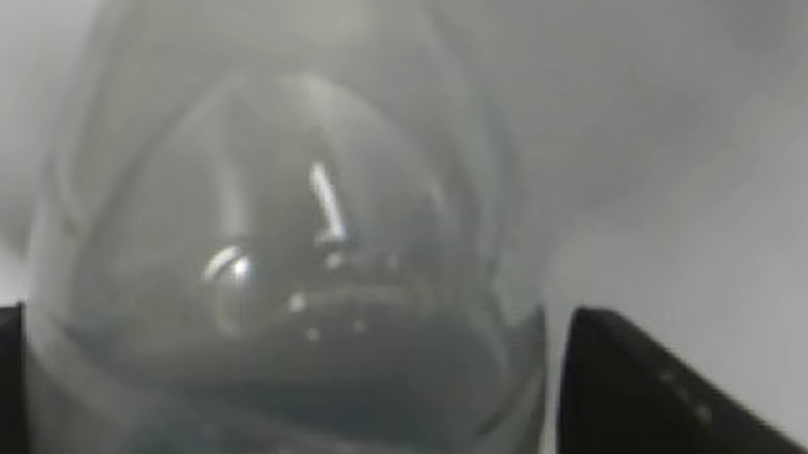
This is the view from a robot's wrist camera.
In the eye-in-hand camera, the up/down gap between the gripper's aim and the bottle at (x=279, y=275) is 0.6 centimeters up.
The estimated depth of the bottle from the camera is 13.2 centimeters.
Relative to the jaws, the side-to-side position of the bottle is 0.2 centimeters to the left.
